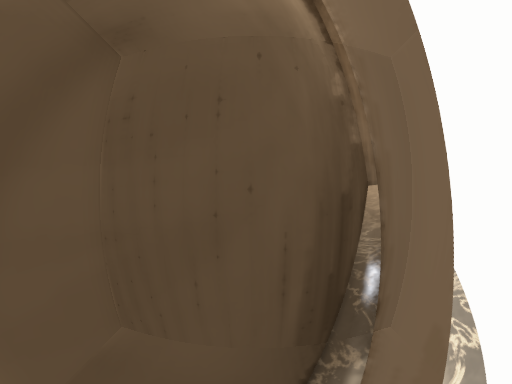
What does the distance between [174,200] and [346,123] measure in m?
1.34

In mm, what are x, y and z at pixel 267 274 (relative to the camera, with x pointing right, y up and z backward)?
(16, -112, -253)

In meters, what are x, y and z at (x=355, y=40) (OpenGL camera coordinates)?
(0.048, 0.072, -0.067)

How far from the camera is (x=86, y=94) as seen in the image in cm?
9.2

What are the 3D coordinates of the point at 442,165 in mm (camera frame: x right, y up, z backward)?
(17, 2, -13)

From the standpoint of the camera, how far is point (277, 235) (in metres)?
0.28

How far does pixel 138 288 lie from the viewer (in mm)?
116

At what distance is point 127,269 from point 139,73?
0.15m

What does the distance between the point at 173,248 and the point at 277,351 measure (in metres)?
0.27

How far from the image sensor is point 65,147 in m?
0.08

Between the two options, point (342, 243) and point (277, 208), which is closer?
point (277, 208)

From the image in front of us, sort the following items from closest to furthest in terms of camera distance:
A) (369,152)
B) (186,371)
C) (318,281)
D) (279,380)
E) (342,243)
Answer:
(186,371)
(279,380)
(318,281)
(342,243)
(369,152)

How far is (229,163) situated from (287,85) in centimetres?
28.1

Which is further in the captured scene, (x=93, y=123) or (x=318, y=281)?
(x=318, y=281)

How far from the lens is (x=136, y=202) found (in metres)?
0.13

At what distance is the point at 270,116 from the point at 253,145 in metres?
0.08

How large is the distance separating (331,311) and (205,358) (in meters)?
0.54

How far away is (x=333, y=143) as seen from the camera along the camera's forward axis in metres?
0.70

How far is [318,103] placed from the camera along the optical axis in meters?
0.59

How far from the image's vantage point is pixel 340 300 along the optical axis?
2.131 ft

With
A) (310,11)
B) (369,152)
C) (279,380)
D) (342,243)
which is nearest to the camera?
(279,380)

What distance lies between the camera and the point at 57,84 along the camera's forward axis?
0.07 metres

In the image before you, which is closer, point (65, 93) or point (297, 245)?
point (65, 93)
